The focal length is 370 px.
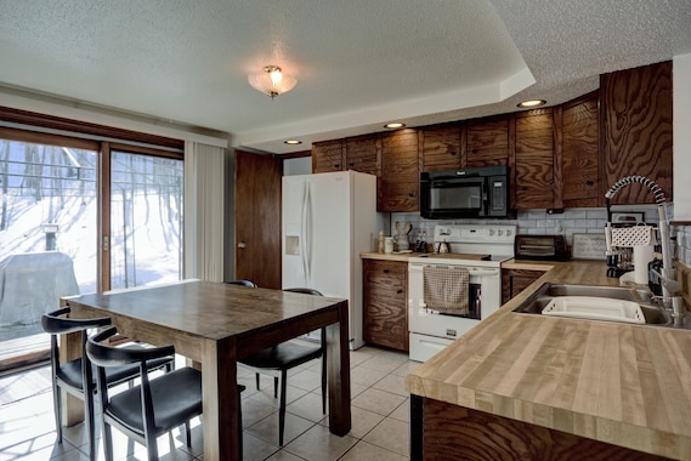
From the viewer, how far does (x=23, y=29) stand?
200 centimetres

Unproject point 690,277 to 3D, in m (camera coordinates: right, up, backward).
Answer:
(1.32, -0.18, -1.42)

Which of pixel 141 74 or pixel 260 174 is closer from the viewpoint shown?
pixel 141 74

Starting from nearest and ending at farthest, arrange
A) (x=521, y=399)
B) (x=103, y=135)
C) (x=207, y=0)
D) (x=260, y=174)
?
(x=521, y=399) < (x=207, y=0) < (x=103, y=135) < (x=260, y=174)

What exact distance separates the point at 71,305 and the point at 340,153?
2.74 metres

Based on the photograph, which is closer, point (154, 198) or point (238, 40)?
point (238, 40)

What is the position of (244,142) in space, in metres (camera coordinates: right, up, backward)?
(-1.23, 1.07, -4.50)

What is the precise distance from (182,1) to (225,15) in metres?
0.20

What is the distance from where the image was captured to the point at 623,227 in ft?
7.47

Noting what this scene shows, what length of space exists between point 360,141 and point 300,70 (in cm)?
143

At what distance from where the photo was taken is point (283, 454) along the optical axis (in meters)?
2.00

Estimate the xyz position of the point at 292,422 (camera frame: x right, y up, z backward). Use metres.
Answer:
(-0.33, -1.18, -2.32)

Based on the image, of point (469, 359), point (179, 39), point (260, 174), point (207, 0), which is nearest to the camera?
point (469, 359)

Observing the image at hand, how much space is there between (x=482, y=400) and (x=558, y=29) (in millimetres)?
1829

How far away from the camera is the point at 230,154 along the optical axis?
4.79 meters

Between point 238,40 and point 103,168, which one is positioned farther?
point 103,168

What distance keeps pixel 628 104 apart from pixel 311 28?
6.23 feet

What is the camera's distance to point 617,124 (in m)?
2.20

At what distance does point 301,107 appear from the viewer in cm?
345

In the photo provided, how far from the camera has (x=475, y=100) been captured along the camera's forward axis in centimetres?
294

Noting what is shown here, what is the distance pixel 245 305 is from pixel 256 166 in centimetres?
284

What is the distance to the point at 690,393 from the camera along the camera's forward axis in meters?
0.69

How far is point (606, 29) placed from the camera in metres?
1.74
